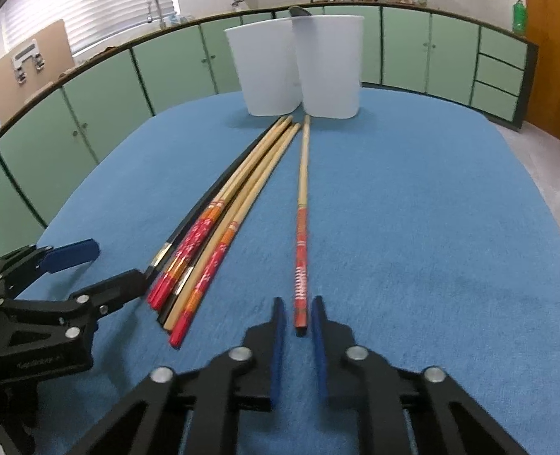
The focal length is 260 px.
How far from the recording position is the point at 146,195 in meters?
0.225

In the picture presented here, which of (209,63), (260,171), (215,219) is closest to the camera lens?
(215,219)

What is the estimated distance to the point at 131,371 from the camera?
11.0 cm

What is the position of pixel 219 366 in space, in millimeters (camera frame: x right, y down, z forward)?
(-19, 42, 68)

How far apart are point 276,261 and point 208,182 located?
110 mm

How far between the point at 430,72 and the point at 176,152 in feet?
6.457

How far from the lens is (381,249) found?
0.140 m

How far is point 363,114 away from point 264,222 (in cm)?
19.7

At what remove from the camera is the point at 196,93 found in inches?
56.42

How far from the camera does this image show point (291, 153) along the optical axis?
0.225 metres

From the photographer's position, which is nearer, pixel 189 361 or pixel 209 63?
pixel 189 361

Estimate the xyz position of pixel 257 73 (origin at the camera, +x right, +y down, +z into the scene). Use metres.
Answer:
(-0.028, -0.176, 0.251)

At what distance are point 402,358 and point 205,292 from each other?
11.1 cm

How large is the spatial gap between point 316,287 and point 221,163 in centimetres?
15.7

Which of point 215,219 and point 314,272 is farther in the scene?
point 215,219

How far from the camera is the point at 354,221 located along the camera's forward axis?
159 millimetres

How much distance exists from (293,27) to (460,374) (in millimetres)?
303

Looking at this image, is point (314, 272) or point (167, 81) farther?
point (167, 81)

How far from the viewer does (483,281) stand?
0.112 metres

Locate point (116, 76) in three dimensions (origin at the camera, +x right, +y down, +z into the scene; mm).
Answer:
(-877, -812, 962)

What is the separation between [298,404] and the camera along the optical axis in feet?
0.301

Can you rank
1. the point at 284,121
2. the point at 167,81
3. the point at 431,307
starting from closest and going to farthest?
the point at 431,307 < the point at 284,121 < the point at 167,81

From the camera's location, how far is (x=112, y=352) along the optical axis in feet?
0.391
